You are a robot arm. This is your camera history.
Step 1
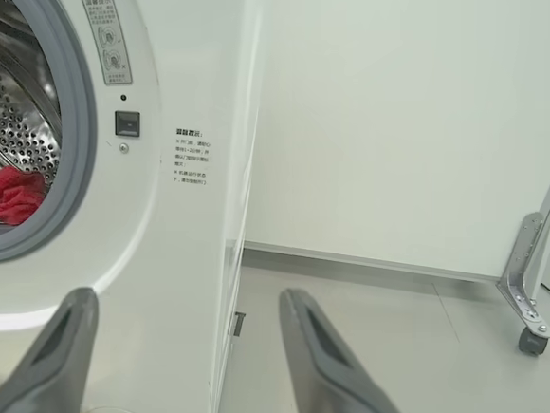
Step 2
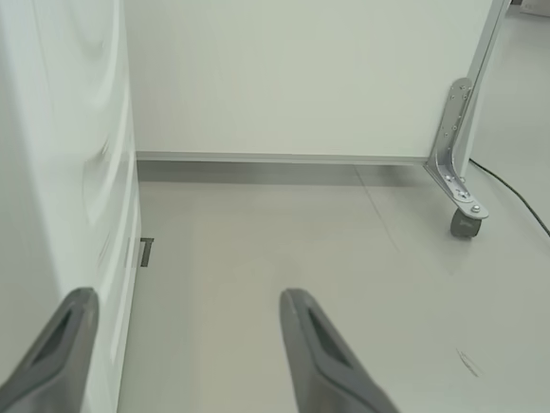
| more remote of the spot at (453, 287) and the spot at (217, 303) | The spot at (453, 287) |
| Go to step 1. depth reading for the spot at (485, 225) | 1.02 m |
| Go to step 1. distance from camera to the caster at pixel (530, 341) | 0.94 m |
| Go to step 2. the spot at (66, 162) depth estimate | 0.29 m |
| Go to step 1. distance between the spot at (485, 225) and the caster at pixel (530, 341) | 0.23 m |
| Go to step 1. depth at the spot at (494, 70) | 0.90 m |
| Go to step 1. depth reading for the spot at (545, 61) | 0.89 m |
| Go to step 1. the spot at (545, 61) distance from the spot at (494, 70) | 0.08 m |
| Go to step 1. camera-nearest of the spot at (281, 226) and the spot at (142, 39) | The spot at (142, 39) |
